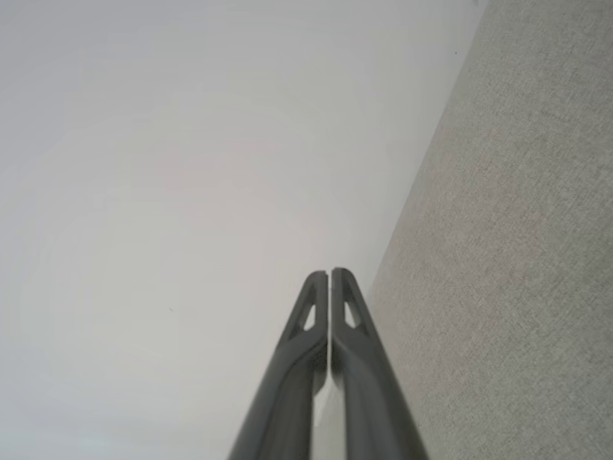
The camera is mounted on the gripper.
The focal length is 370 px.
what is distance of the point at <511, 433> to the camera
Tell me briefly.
The point at <511, 433> sits about 19.5 centimeters away.
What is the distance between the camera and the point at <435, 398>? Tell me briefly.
Depth: 27.0 centimeters.
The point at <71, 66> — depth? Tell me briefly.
42.7 centimeters from the camera.
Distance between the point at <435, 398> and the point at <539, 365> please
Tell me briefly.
Estimated: 10.5 centimeters.
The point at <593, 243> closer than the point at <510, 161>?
Yes.
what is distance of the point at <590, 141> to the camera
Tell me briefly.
I'd say 17.4 centimeters.
